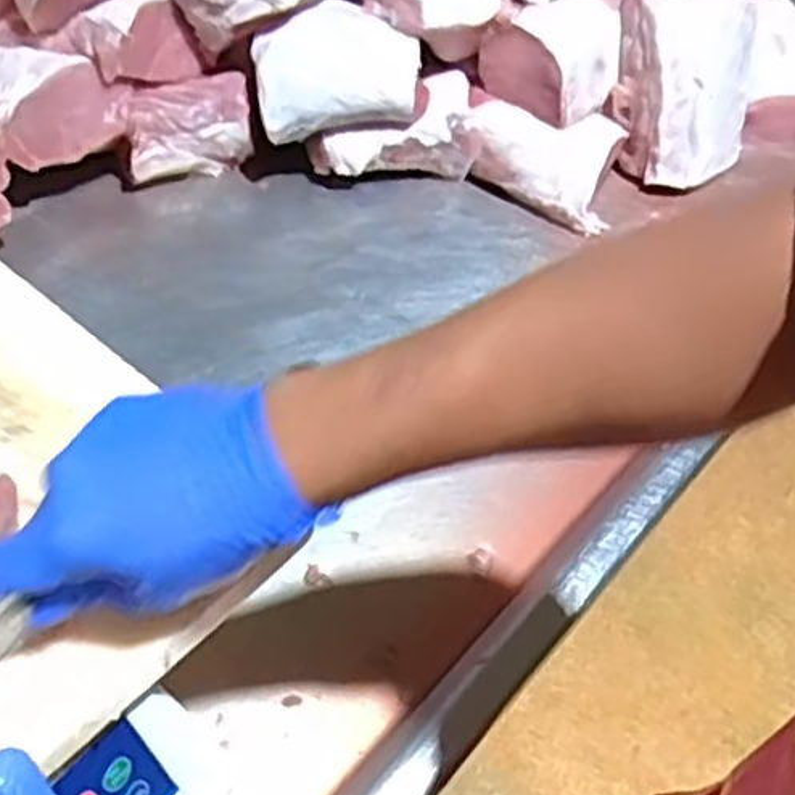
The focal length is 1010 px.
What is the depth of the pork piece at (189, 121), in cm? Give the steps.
Edges: (125, 136), (250, 120)
Actual span ≈ 11.1 cm
Span in the image = √((250 − 125)² + (136 − 120)²) = 126 px
Distance from the camera = focal length × actual span / span in the image = 1010 × 11.1 / 126 = 89.0 cm
